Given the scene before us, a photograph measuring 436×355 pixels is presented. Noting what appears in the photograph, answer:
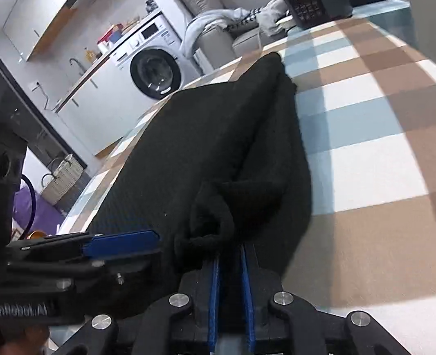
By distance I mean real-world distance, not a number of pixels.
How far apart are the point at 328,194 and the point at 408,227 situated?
0.058 metres

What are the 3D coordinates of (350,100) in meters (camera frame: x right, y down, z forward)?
(0.123, -0.072, 0.202)

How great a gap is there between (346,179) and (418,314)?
0.095 m

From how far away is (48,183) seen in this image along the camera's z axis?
122.1cm

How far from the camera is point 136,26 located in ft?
5.227

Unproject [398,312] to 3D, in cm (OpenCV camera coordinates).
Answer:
(7.7, 5.6, 7.3)

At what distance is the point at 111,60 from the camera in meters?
1.770

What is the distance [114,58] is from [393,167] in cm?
211.4

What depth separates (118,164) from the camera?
44.2 cm

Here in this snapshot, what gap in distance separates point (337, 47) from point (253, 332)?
39.3cm

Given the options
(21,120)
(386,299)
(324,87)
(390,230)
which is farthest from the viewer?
(21,120)

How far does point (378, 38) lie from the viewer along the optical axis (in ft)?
0.904

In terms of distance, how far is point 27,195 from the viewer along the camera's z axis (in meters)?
1.135

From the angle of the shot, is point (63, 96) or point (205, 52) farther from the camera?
point (63, 96)

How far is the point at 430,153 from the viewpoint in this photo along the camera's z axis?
4.52 inches

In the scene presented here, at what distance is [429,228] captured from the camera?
88mm

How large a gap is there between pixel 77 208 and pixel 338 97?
446 mm

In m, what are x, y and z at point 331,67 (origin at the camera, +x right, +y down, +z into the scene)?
(0.142, -0.140, 0.272)

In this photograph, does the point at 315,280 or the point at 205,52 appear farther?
the point at 205,52

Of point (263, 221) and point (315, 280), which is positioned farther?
point (263, 221)

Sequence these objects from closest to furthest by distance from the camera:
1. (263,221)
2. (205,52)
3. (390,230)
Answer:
(390,230), (263,221), (205,52)

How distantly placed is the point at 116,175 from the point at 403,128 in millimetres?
407

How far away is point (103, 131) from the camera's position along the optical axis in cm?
231.8
